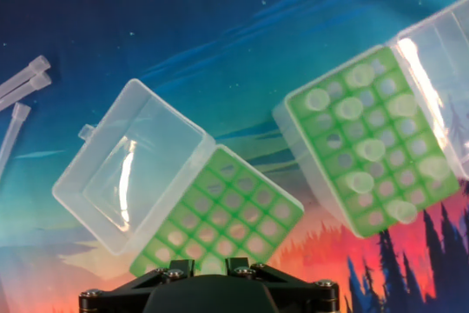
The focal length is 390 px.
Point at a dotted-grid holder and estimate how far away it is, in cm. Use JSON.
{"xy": [357, 114], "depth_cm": 28.7}
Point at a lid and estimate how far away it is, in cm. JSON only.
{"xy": [131, 172], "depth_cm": 44.0}
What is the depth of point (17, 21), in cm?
43.2
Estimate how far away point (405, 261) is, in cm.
44.0
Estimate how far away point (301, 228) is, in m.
0.441
